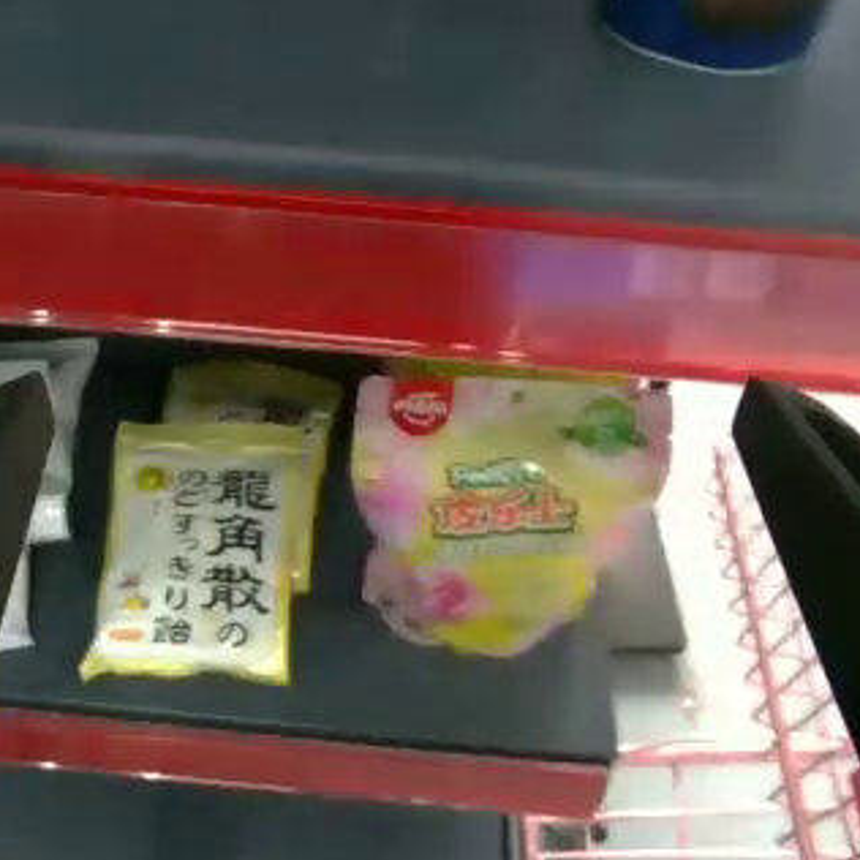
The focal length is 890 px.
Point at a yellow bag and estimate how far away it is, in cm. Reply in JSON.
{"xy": [194, 610], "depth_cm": 58.4}
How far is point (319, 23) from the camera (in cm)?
27.9
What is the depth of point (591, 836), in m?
0.947
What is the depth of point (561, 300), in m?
0.254
